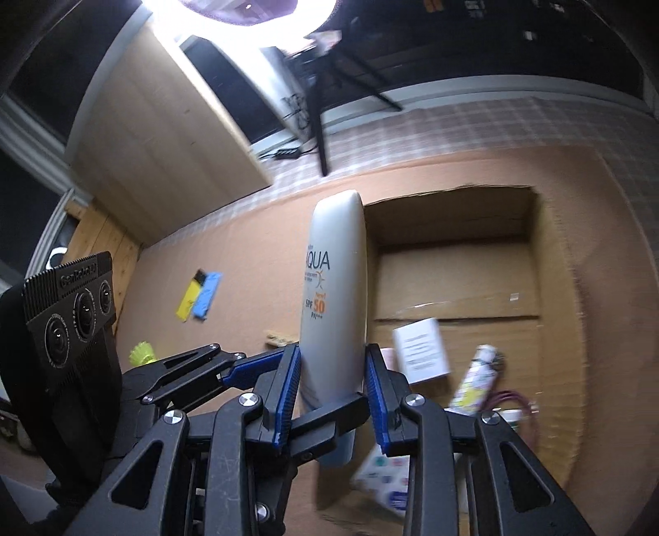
Prompt: Estimate how far from the lens the white carton at pixel [420, 351] is. Answer in a sentence.
Response: The z-distance from the camera to the white carton at pixel [420, 351] is 18.2 cm.

Prompt: Does the yellow card at pixel [188, 299] appear deeper in the image than the spray bottle at pixel [474, 384]?
Response: yes

Prompt: For my depth test, please say which of the open cardboard box at pixel [457, 264] and point [291, 87] is the farther object. Answer in a sentence.
Response: Depth comparison of the open cardboard box at pixel [457, 264] and point [291, 87]: the farther is point [291, 87].

Prompt: How far is it from the patterned packet at pixel [387, 483] over to the spray bottle at pixel [474, 384]? Answer in a sentence.
Response: The segment joining the patterned packet at pixel [387, 483] and the spray bottle at pixel [474, 384] has a length of 9.7 cm.

Prompt: In this picture, how far from the camera is the yellow shuttlecock at pixel [142, 355]? Answer in a sentence.
Response: The depth at the yellow shuttlecock at pixel [142, 355] is 36.9 cm.

Prompt: Checking: how far is the yellow card at pixel [188, 299] from point [254, 219]? Answer in a sentence.
Response: distance from the yellow card at pixel [188, 299] to point [254, 219] is roughly 19.2 cm

Prompt: Depth to the patterned packet at pixel [387, 483], please. Answer in a sentence.
Response: The patterned packet at pixel [387, 483] is at a depth of 12.9 cm.

